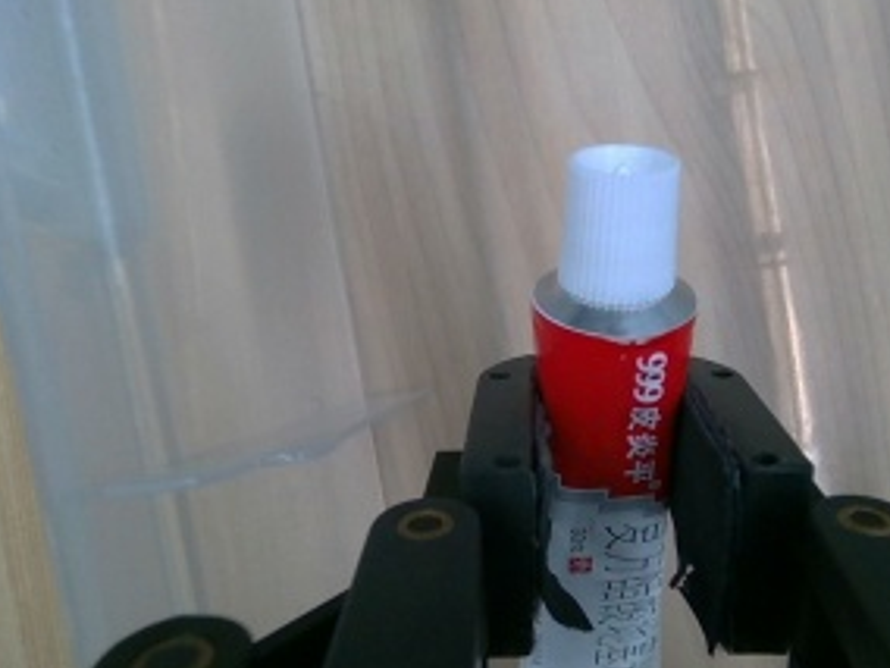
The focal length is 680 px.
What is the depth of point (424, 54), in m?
0.162
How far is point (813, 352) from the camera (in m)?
0.168
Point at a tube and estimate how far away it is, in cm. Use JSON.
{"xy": [606, 399], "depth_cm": 8.7}
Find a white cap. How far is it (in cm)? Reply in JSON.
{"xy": [622, 227], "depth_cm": 8.2}
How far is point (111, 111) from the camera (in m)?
0.160
